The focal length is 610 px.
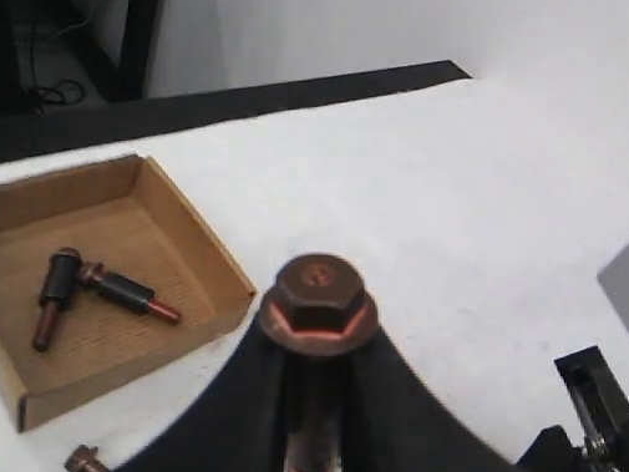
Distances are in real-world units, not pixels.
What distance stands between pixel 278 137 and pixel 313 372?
0.536 metres

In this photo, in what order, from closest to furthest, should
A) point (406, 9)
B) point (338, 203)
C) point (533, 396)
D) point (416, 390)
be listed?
point (416, 390) < point (533, 396) < point (338, 203) < point (406, 9)

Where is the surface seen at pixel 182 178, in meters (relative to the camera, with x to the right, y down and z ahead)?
(-0.115, -0.050, 0.534)

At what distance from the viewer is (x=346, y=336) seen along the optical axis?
0.101m

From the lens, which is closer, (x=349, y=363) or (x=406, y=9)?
(x=349, y=363)

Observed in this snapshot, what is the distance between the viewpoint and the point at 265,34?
1.193 metres

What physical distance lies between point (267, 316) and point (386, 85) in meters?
0.706

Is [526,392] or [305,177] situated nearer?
[526,392]

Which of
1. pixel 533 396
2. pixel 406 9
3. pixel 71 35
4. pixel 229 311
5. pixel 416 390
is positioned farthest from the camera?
pixel 71 35

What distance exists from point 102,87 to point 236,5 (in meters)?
0.585

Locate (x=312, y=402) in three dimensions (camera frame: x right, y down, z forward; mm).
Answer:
(0, 28, 105)

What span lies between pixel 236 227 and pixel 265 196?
0.053 meters

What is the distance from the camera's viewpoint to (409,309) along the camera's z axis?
0.510 meters

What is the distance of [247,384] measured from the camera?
88 mm

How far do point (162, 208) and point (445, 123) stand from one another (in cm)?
40.7

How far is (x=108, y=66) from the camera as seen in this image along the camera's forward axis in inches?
66.47

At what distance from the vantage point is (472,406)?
463 mm

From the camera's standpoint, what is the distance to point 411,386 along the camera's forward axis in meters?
0.089

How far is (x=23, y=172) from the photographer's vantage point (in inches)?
18.97

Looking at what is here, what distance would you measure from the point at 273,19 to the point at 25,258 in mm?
858

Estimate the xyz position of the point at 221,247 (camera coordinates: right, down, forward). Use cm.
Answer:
(-6.6, 0.8, 43.6)

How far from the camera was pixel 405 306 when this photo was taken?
51.1 cm

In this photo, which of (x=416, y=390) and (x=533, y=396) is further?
(x=533, y=396)
